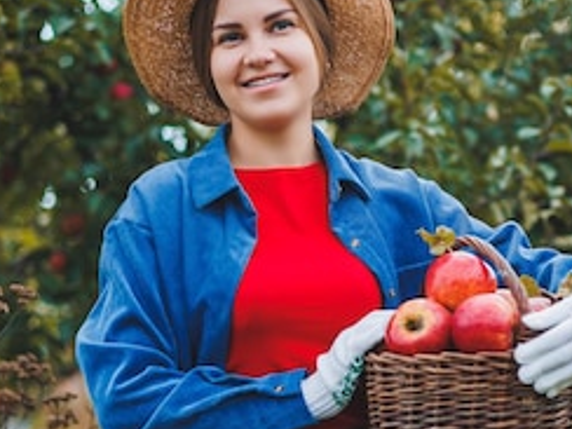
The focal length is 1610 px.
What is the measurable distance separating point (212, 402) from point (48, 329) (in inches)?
102

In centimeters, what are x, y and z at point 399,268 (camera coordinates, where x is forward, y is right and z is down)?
(264, 19, 9)

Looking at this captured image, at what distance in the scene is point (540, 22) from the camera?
5109 millimetres

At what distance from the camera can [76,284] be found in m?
5.03

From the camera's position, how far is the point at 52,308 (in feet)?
15.6

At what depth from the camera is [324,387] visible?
2260mm

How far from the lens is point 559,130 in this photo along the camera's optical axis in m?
4.80

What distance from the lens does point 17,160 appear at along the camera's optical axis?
525cm

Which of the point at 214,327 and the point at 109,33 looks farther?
the point at 109,33

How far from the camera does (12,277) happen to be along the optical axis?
17.0 ft

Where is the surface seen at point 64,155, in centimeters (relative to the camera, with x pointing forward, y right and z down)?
(523, -71, -19)

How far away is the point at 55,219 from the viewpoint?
5.16m

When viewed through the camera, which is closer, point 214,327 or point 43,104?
point 214,327

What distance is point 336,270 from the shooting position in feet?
8.19

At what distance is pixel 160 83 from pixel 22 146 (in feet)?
8.20

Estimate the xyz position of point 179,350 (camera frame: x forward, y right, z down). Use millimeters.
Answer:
(2460, -162, 207)

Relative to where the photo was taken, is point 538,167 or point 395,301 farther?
point 538,167

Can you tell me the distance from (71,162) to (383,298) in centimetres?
282

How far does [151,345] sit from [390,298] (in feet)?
1.32

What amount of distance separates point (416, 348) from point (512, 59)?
274cm

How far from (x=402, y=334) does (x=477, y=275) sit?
16 centimetres
